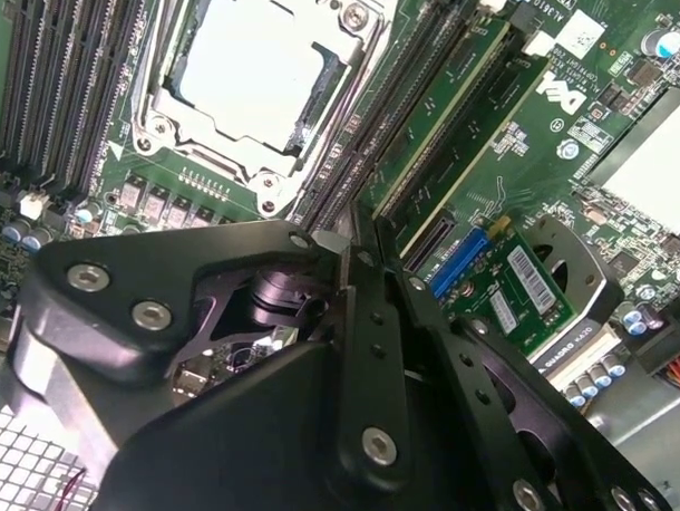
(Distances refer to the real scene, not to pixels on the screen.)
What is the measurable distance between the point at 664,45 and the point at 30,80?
0.228 m

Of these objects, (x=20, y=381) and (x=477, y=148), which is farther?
(x=477, y=148)

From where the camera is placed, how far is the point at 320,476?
0.062 m

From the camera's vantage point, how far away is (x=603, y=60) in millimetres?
158

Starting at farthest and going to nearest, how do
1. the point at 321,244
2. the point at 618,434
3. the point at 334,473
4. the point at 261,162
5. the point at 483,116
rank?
the point at 618,434
the point at 261,162
the point at 483,116
the point at 321,244
the point at 334,473

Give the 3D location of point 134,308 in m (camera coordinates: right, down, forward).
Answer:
(-0.033, 0.008, 0.070)

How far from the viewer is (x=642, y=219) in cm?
19.2

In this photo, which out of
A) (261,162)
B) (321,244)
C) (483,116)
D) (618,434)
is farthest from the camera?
(618,434)

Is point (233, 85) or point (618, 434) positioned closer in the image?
point (233, 85)

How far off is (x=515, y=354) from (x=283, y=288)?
0.063 meters

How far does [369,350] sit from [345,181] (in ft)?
0.364

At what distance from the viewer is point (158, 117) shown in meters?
0.166

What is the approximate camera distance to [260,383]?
2.88 inches

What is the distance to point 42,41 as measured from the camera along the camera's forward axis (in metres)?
0.155

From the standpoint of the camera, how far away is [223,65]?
0.154 metres

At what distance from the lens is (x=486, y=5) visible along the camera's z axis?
0.441 feet

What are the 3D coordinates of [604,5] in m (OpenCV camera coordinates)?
(0.090, -0.085, 0.149)

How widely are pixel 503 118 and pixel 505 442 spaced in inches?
3.99

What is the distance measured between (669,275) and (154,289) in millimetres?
228

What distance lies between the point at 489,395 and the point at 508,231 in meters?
0.105

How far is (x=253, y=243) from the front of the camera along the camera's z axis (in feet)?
0.341

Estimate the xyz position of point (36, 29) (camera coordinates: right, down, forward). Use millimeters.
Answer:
(-109, -81, 153)

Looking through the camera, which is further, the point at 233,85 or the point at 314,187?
the point at 314,187
